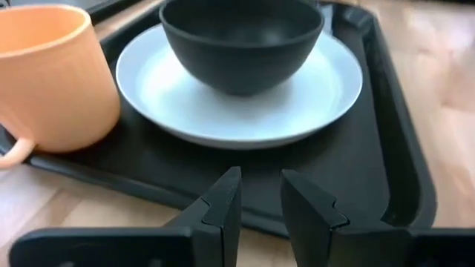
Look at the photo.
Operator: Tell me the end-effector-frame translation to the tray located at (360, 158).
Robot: right: 8.5 cm; down: 2.7 cm; forward: 7.5 cm
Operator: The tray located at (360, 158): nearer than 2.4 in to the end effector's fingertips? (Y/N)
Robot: N
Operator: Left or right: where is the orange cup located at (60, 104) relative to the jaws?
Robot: left
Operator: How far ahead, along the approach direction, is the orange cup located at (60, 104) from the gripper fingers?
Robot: 6.6 cm
